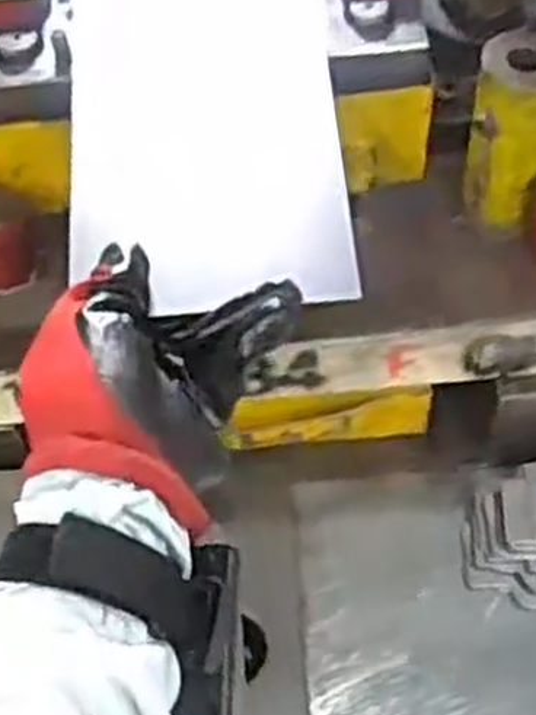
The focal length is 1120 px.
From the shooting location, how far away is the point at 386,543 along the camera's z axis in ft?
2.08

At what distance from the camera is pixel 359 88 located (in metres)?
0.55

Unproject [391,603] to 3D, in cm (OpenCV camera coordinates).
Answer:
(6.7, 13.5, 60.7)

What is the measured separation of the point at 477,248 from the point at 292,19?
147 mm

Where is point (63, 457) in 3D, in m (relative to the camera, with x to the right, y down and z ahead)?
(-0.070, 0.034, 0.383)

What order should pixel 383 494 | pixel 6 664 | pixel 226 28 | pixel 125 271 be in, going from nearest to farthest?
pixel 6 664 → pixel 125 271 → pixel 226 28 → pixel 383 494

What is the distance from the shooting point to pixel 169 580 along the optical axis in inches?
15.30

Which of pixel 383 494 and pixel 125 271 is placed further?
pixel 383 494

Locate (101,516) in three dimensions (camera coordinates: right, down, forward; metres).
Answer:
(-0.055, 0.052, 0.367)

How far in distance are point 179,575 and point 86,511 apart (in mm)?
47

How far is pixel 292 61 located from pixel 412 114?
2.79 inches

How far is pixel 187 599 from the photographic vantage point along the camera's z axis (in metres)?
0.39

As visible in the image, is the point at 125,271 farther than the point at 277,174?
No

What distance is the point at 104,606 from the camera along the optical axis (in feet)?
1.19

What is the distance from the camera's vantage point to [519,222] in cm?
57.2

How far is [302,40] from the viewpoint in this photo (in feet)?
1.81

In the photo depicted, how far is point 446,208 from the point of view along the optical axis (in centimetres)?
59.9

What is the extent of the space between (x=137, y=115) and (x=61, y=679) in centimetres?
28.3

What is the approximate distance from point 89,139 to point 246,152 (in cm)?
7.3

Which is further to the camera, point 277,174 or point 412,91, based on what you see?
point 412,91

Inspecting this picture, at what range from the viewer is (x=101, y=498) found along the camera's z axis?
36.8 cm

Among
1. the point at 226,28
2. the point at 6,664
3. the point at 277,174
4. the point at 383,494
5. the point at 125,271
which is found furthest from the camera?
the point at 383,494

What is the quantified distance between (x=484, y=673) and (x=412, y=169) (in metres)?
0.27
